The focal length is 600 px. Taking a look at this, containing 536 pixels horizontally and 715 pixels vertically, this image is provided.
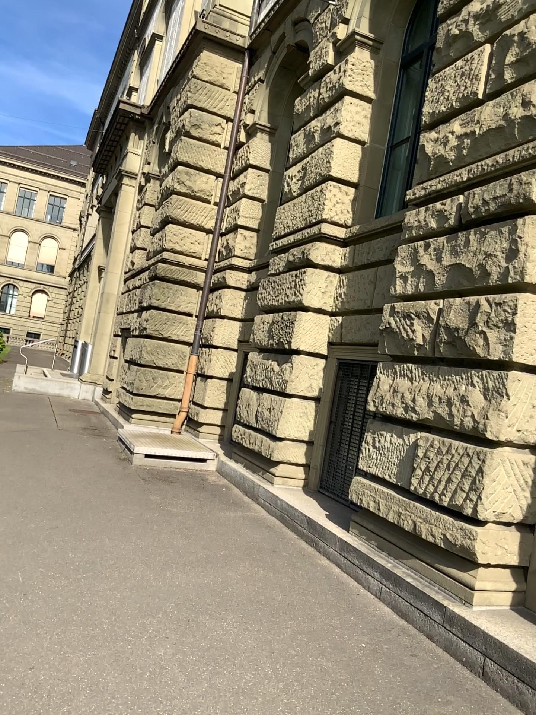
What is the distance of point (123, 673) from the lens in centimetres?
285

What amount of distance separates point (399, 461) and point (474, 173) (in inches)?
89.0

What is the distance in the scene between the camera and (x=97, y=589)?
375 centimetres

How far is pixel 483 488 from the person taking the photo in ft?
12.6

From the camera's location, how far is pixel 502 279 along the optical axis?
13.0 ft

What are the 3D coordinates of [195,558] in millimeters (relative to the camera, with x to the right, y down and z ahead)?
(-547, 1594, 4543)

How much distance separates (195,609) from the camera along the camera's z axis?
368 centimetres

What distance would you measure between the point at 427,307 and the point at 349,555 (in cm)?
209

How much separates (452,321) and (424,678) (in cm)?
231

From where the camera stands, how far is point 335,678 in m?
3.12

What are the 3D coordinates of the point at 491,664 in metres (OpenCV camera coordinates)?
(1.25, 1.75, 3.31)

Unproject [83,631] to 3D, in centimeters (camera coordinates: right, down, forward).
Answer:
(-98, 151, 319)

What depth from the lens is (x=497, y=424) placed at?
3.81 m

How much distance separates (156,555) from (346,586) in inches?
57.2

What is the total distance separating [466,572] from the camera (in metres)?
3.89

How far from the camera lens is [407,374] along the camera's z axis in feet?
15.4
